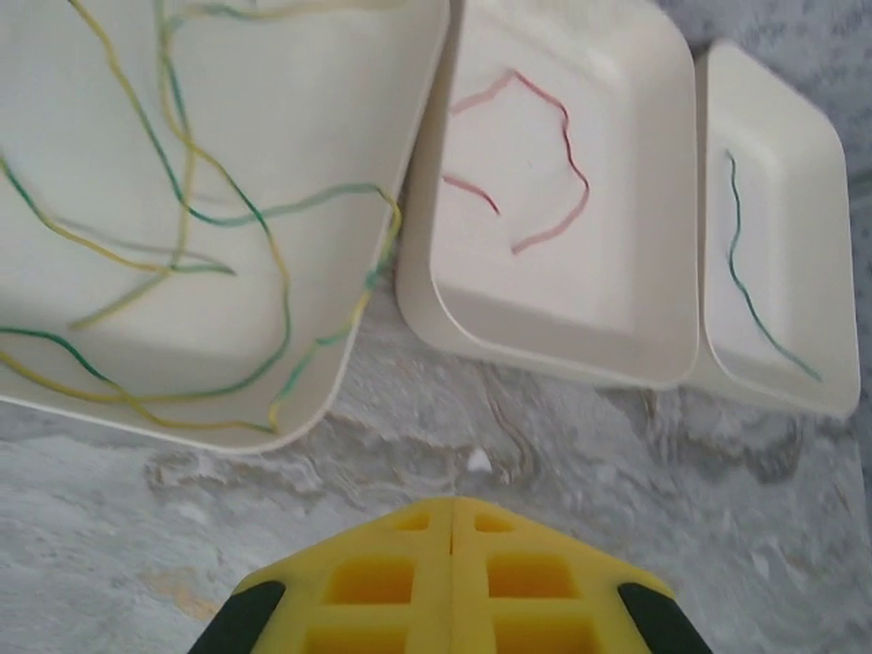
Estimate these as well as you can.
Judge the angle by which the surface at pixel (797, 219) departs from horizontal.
Roughly 85 deg.
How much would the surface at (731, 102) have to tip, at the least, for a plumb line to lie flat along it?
Roughly 7 deg.
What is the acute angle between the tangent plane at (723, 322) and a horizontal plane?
Roughly 1 deg.
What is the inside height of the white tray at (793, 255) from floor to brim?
Roughly 0.074 metres.
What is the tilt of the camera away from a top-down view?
Roughly 30 deg.
